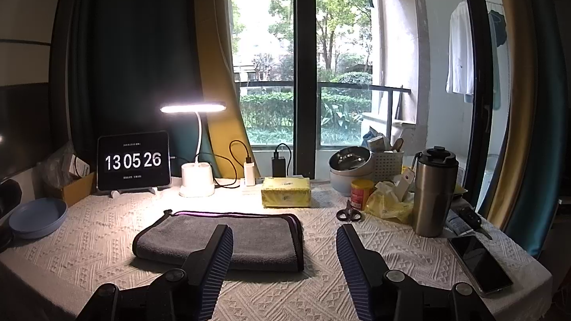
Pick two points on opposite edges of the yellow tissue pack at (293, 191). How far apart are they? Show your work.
Actual size ≈ 12.1 cm
Endpoints: (261, 192), (311, 191)
Size in pixels = √((311 − 261)² + (192 − 191)²) = 50 px
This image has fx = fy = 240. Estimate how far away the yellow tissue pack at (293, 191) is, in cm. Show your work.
Depth = focal length × actual size / size in pixels = 240 × 12.1 / 50 = 58.1 cm
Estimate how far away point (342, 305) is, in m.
0.284
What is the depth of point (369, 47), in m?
2.317
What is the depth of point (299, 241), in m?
0.441
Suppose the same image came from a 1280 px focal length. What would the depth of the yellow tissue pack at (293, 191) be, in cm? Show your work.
Depth = focal length × actual size / size in pixels = 1280 × 12.1 / 50 = 309.8 cm
